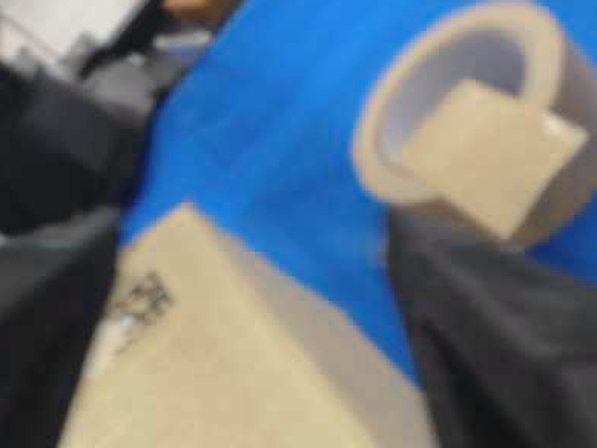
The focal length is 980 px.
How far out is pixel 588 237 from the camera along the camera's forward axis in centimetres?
40.5

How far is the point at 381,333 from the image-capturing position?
0.450 metres

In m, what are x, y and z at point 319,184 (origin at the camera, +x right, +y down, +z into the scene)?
(0.012, -0.022, 0.545)

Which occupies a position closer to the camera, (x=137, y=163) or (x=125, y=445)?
(x=125, y=445)

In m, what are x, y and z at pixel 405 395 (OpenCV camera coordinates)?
(0.041, 0.066, 0.385)

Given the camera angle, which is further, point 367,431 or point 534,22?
point 534,22

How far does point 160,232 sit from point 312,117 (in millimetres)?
200

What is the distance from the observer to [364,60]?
58.2cm

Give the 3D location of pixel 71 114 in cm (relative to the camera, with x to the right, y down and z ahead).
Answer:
(-16.5, -8.0, 70.4)

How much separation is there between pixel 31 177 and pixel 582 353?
0.645 metres

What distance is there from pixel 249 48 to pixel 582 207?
324 mm

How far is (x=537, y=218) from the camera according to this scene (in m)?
0.412

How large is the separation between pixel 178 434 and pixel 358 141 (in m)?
0.190

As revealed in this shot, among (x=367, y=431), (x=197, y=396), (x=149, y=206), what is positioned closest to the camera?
(x=367, y=431)

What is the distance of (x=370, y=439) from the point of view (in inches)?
10.69

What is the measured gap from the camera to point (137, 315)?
1.264 feet

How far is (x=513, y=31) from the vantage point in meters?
0.428

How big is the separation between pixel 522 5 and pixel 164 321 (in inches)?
8.20

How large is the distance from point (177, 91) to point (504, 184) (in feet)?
1.258

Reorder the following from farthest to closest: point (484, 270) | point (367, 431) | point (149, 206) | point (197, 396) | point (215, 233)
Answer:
point (149, 206) → point (215, 233) → point (197, 396) → point (367, 431) → point (484, 270)

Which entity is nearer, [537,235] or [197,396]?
[197,396]

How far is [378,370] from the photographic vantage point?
1.277ft

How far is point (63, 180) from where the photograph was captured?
697 mm
